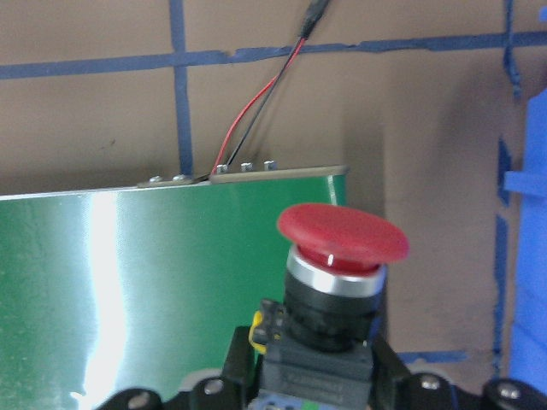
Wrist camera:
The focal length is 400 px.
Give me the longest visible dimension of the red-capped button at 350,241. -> Somewhere around 4.3 centimeters.
